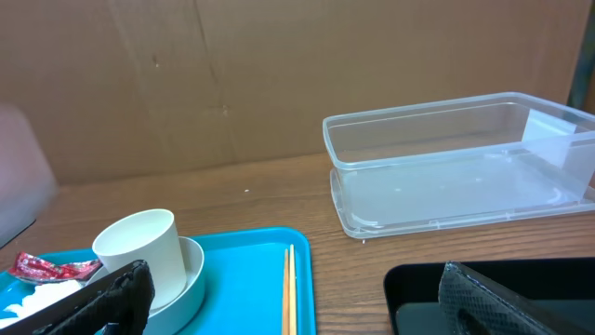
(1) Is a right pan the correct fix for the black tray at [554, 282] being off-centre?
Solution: Yes
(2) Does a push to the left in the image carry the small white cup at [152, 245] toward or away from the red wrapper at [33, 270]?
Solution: Toward
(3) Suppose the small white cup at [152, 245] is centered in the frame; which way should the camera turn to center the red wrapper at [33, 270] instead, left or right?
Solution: Left
